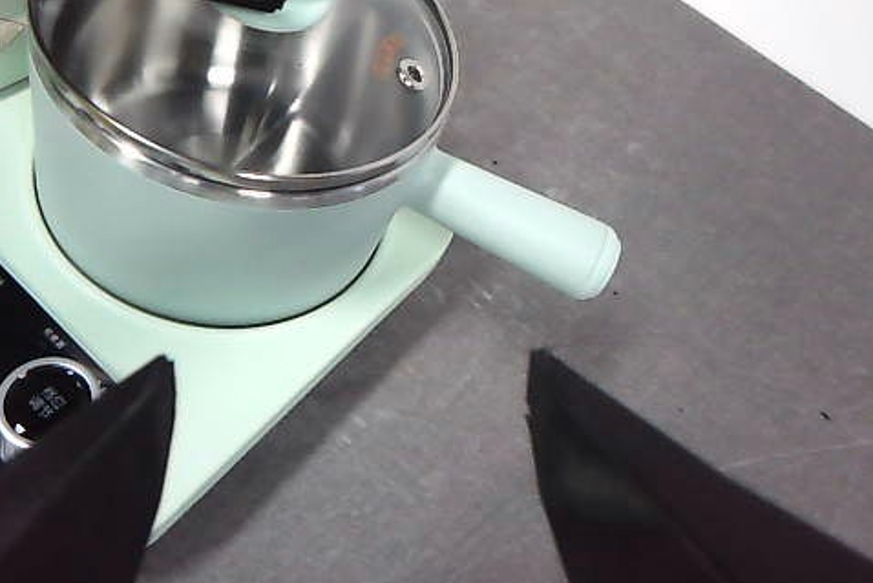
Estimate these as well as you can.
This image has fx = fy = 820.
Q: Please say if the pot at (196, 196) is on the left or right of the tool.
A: left
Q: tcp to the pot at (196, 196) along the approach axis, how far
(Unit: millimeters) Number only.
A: 134
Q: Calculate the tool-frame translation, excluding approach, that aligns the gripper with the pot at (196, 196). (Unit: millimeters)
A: left by 49; down by 25
